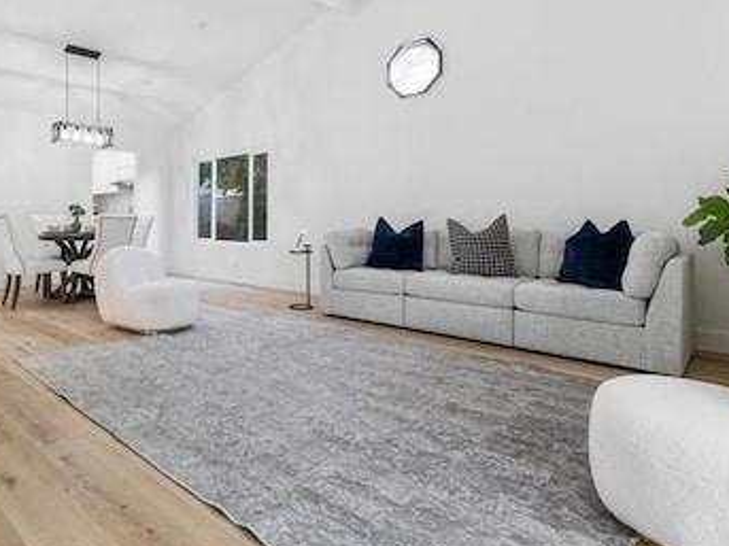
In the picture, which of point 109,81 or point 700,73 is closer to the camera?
point 700,73

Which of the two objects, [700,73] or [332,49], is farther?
[332,49]

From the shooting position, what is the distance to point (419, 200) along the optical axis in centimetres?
526

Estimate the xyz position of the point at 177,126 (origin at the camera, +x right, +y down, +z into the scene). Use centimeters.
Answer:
(-301, -236, 744)

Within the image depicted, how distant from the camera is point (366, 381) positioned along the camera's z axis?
9.75 feet

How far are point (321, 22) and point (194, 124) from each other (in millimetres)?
2693

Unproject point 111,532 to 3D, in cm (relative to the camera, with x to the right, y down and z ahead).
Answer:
(-76, 77, 144)

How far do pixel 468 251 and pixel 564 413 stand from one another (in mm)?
1996

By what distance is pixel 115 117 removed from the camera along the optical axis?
675 centimetres

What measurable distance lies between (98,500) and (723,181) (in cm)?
450

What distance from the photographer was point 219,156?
6936 millimetres

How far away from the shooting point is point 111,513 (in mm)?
1524

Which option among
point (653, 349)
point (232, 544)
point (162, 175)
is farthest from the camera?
point (162, 175)

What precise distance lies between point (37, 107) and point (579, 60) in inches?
245

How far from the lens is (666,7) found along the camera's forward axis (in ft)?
13.9

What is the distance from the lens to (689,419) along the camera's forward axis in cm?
169

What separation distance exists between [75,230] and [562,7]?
5.14 metres

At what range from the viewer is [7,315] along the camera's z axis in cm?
410

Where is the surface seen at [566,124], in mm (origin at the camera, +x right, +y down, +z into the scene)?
(1575, -1272, 4631)

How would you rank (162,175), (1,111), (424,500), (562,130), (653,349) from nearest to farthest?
1. (424,500)
2. (653,349)
3. (562,130)
4. (1,111)
5. (162,175)

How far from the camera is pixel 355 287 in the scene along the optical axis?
462cm

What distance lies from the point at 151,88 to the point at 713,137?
594 cm

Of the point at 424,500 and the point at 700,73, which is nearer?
the point at 424,500
